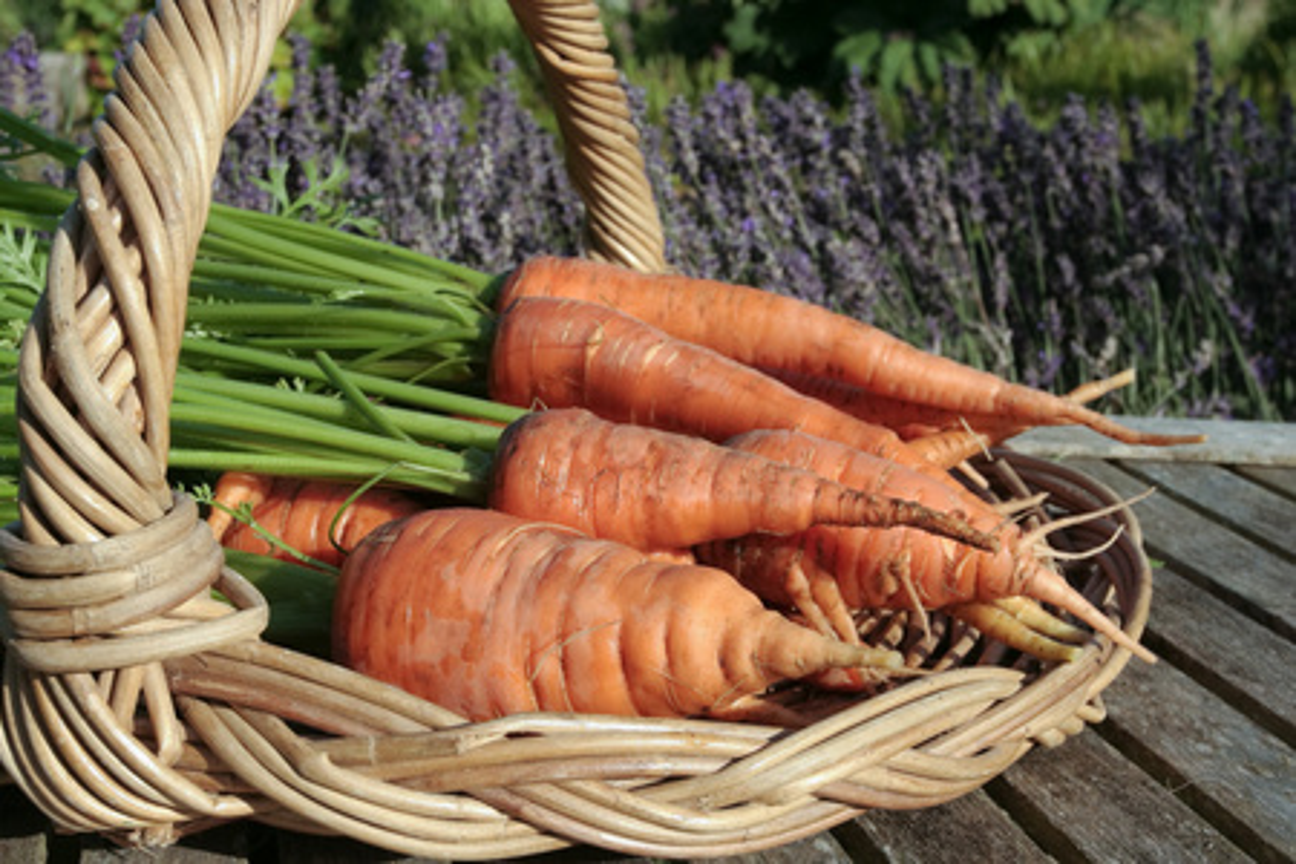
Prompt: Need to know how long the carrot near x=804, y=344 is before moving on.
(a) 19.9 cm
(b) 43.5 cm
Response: a

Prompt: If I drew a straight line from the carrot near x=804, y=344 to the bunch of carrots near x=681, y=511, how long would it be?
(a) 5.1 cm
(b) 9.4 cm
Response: b

